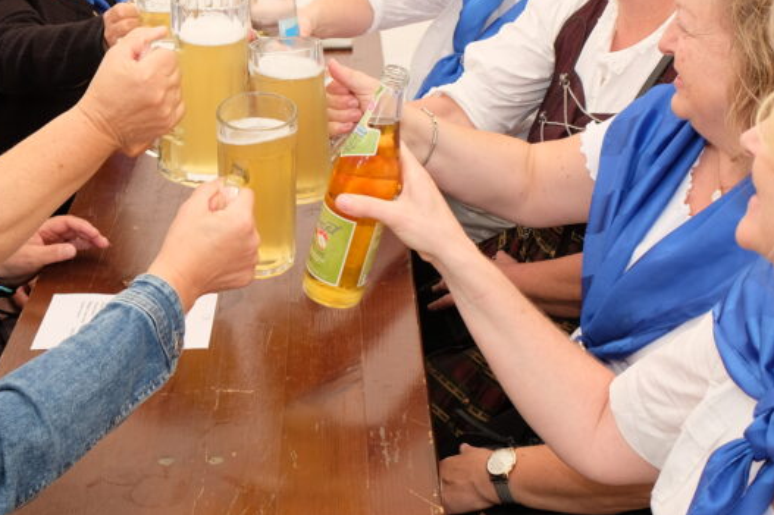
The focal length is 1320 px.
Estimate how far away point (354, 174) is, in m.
1.378
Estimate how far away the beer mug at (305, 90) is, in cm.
144.4
